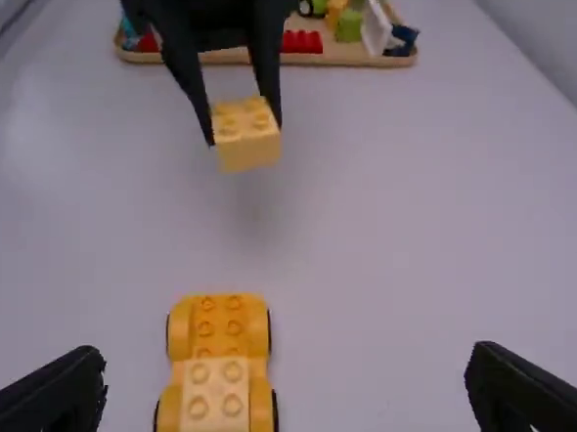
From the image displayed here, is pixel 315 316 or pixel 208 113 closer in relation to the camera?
pixel 208 113

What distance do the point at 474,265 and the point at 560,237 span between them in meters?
0.09

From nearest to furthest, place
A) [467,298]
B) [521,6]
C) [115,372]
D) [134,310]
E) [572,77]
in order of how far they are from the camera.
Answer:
1. [115,372]
2. [134,310]
3. [467,298]
4. [572,77]
5. [521,6]

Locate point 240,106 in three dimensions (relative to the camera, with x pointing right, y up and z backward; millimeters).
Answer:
(-26, 59, -207)

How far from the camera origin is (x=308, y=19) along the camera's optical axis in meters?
0.55

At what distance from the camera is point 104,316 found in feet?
0.80

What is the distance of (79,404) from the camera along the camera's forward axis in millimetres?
82

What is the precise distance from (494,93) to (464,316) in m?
0.32

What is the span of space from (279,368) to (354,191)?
16.9 centimetres

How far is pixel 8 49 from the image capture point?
1.457 ft

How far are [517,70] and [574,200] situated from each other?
0.24 meters

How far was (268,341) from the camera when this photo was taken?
22.5 centimetres

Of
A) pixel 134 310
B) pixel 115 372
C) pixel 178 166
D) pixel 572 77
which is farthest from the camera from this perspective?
pixel 572 77

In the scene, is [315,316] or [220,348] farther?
[315,316]

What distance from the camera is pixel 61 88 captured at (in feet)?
1.32

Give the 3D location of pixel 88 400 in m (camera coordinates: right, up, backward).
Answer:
(-0.046, -0.042, -0.086)

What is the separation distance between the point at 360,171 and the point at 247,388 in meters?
0.23

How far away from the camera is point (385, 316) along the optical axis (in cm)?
26.0

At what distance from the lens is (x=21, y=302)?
0.24 meters

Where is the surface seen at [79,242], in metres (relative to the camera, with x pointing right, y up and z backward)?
(-0.154, -0.020, -0.279)

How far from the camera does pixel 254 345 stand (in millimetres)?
217

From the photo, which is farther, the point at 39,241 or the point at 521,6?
the point at 521,6

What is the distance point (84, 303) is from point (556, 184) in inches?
16.44
